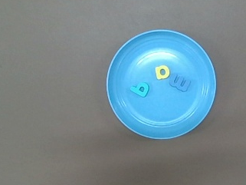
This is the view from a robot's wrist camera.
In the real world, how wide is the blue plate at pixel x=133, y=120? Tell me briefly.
Roughly 7.8 inches.
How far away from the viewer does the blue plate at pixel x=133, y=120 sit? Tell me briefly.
22.0 inches, roughly.
